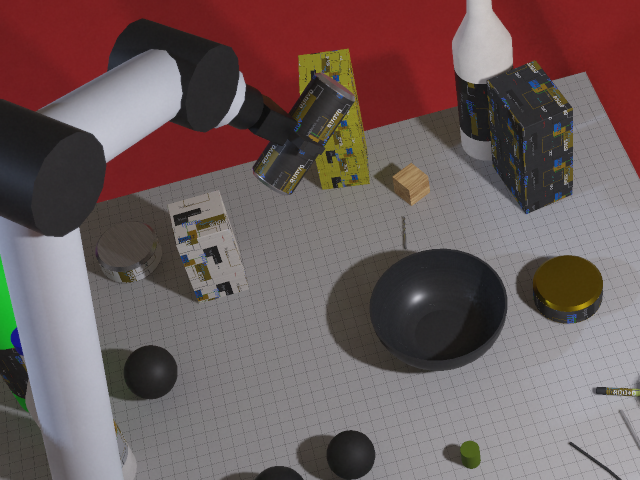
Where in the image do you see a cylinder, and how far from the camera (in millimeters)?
(470, 454), 1483 millimeters

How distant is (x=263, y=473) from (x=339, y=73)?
1.684 ft

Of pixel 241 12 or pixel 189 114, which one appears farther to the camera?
pixel 241 12

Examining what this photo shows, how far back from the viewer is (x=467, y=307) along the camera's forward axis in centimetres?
163.0

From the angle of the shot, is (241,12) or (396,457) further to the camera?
(241,12)

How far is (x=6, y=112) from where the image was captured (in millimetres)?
1025

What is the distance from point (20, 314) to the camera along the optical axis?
1.11 m

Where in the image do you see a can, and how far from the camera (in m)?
(312, 123), 1.407 m

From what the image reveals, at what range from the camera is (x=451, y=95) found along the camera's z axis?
8.887ft

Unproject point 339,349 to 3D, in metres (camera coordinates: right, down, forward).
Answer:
(0.024, 0.137, 1.629)

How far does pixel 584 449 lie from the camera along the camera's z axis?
1.50 meters

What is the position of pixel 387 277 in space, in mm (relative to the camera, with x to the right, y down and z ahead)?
(84, 46, 1613)

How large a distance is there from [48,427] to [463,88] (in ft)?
2.46

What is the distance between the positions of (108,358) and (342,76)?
0.47 m

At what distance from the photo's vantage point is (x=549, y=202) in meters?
1.71

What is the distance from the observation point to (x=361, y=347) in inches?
64.01

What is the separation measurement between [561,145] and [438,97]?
1.09 metres

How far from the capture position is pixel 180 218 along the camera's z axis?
5.338 feet

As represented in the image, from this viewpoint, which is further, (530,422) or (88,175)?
(530,422)
